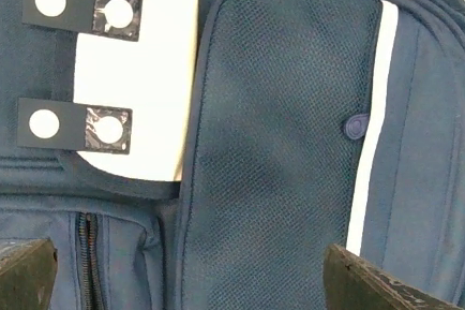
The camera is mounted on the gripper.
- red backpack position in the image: Red backpack not visible.
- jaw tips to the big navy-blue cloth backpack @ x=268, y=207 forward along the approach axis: 8.4 centimetres.
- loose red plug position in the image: Not in this picture.
